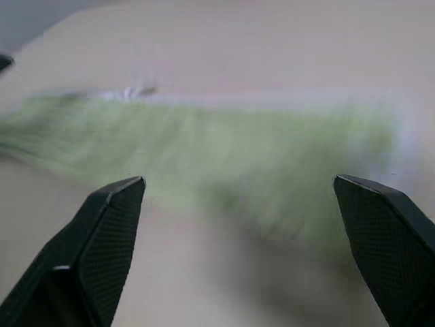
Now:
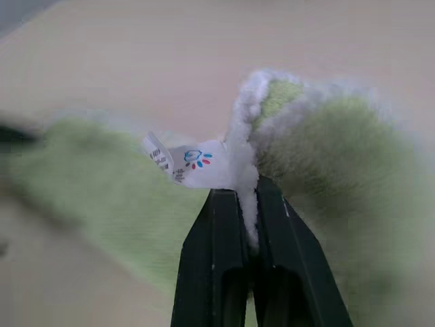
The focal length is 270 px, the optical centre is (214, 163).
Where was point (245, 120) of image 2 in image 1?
moved
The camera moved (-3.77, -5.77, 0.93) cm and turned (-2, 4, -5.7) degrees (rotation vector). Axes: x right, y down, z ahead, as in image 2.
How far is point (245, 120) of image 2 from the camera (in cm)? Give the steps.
Match in image 1: it moved, so can't triangulate
Depth ≈ 9.4 cm
